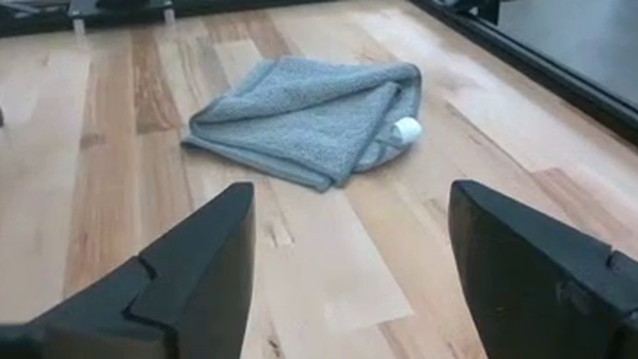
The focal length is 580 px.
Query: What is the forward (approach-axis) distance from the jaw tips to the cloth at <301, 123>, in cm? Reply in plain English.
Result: Only counting the approach direction, the cloth at <301, 123> is forward of the fingertip plane by 32.0cm.
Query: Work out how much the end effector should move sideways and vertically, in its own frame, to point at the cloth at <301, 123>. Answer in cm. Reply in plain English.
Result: Aligning the claw with the cloth at <301, 123> in the end effector's frame takes 0.8cm to the left and 11.8cm down.
